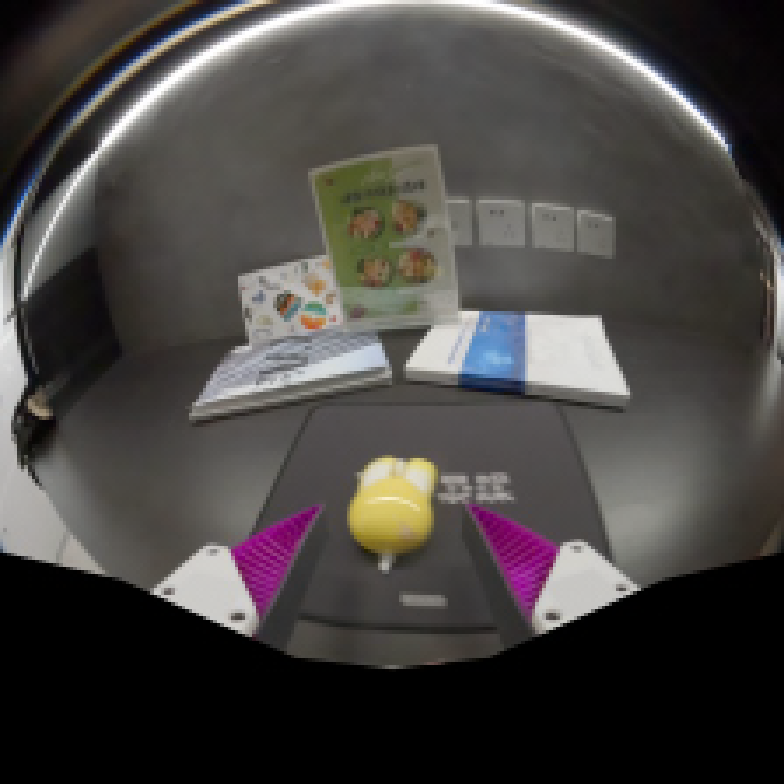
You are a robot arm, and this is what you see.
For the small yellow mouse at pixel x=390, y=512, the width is two inches.
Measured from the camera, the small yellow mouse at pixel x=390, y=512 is eight inches away.
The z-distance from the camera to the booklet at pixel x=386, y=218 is seventeen inches.
